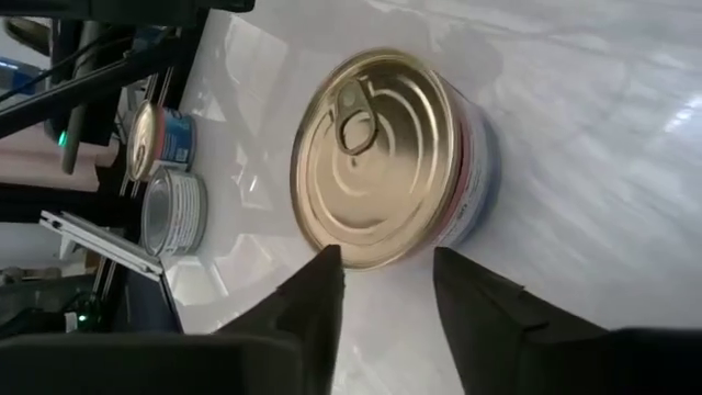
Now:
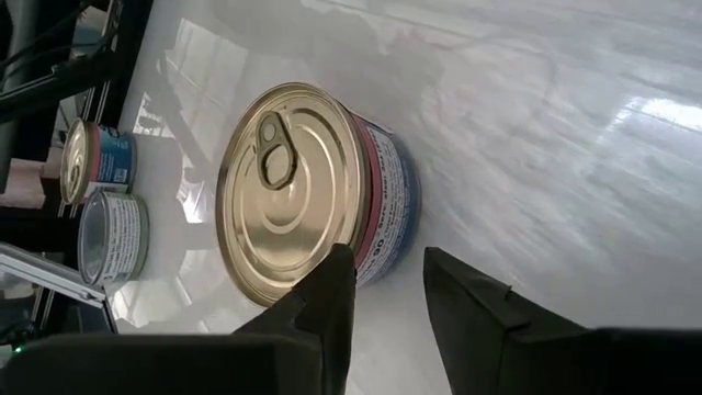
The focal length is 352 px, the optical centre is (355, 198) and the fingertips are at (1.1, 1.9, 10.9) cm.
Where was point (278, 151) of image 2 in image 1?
[358, 117]
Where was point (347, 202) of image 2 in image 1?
[435, 164]
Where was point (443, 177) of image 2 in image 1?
[524, 149]
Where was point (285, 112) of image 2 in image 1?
[369, 79]
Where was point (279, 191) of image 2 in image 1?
[357, 156]
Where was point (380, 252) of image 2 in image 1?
[462, 217]
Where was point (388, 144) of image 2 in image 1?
[471, 113]
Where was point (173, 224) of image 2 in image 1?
[229, 204]
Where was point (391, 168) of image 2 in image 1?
[477, 133]
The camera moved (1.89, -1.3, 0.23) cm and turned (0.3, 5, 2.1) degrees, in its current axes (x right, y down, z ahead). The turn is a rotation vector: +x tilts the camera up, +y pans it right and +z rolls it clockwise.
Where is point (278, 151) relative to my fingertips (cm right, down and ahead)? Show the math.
Same point in image 1: (358, 117)
Lens distortion: small
With the camera's turn undone = (358, 117) rotated by (-0.3, -5, -2.1) degrees = (324, 119)
Disparity in x = 324 − 278 = 46 px
Pixels from centre = 324 − 355 = -31 px
Depth = (focal length × move right − pixels from centre × move ahead) / disparity = (352 × 1.89 − (-31) × 0.23) / 46 = (665.28 − (-7.13)) / 46 = 672.41 / 46 = 14.6 cm
Right of the camera = (x − centre x) × depth / focal length = (278 − 355) × 14.6 / 352 = -3.2 cm
Down from the camera = (y − centre y) × depth / focal length = (151 − 198) × 14.6 / 352 = -1.9 cm
From the fingertips = (right, down, depth) − fingertips = (-3.2, -1.9, 14.6) − (1.1, 1.9, 10.9) = (-4.3, -3.8, 3.7) cm
Between the fingers? no
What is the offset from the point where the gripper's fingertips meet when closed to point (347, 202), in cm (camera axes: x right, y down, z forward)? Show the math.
Same point in image 1: (435, 164)
Lens distortion: small
With the camera's turn undone = (435, 164) rotated by (-0.3, -5, -2.1) degrees = (402, 164)
Disparity in x = 402 − 347 = 55 px
Pixels from centre = 402 − 355 = 47 px
Depth = (focal length × move right − pixels from centre × move ahead) / disparity = (352 × 1.89 − 47 × 0.23) / 55 = (665.28 − 10.81) / 55 = 654.47 / 55 = 11.9 cm
Right of the camera = (x − centre x) × depth / focal length = (347 − 355) × 11.9 / 352 = -0.3 cm
Down from the camera = (y − centre y) × depth / focal length = (202 − 198) × 11.9 / 352 = 0.1 cm
From the fingertips = (right, down, depth) − fingertips = (-0.3, 0.1, 11.9) − (1.1, 1.9, 10.9) = (-1.4, -1.8, 1.0) cm
Between the fingers? no
